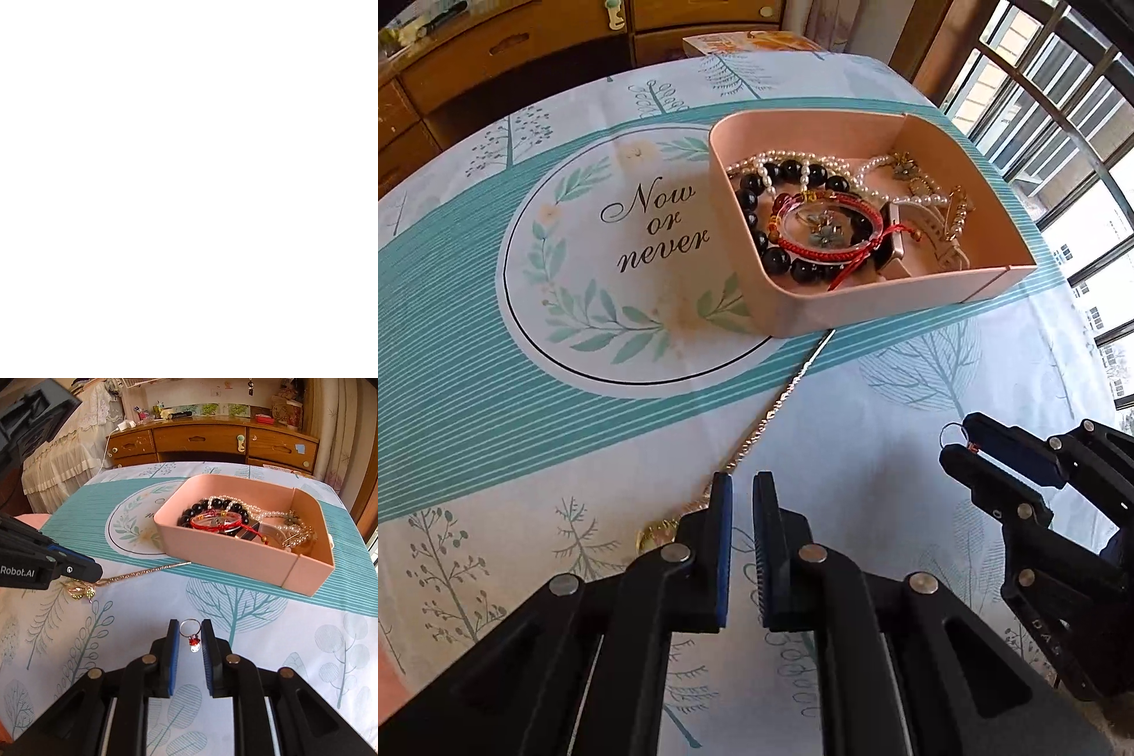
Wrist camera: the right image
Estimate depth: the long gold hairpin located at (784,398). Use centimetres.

17.3 centimetres

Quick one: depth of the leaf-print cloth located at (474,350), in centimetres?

15.9 centimetres

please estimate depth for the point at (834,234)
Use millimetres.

186 millimetres

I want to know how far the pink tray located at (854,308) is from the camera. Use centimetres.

16.3 centimetres

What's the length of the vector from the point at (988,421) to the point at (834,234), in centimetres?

12.6 centimetres

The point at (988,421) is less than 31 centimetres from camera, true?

yes

